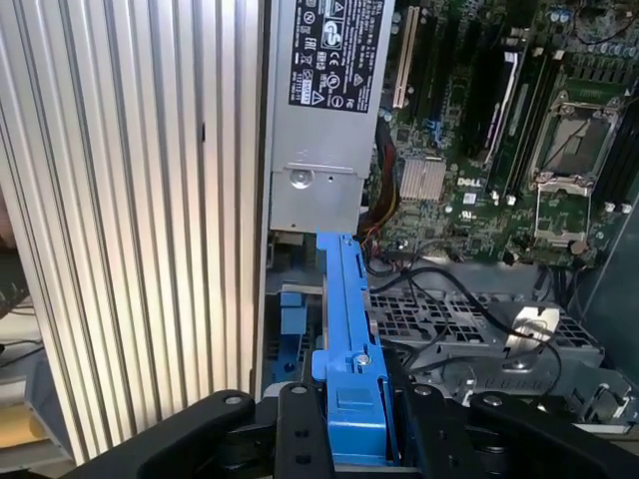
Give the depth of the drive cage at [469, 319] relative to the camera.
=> approximately 471 millimetres
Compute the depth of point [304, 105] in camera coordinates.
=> approximately 252 millimetres
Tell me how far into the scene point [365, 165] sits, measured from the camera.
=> approximately 271 millimetres
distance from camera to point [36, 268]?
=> approximately 497 millimetres
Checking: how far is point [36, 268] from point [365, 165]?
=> approximately 460 millimetres
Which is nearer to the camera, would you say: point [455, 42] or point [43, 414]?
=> point [455, 42]
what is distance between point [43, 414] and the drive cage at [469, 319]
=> approximately 701 millimetres
